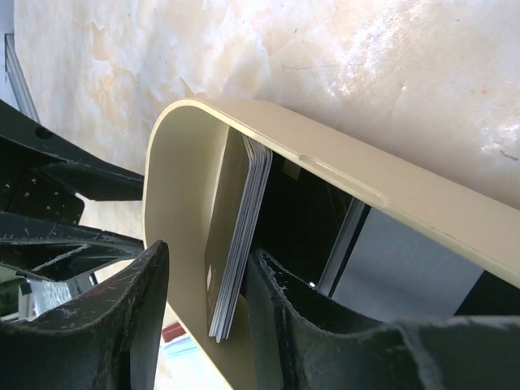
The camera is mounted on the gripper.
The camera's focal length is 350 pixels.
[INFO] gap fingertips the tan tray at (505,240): 10 cm
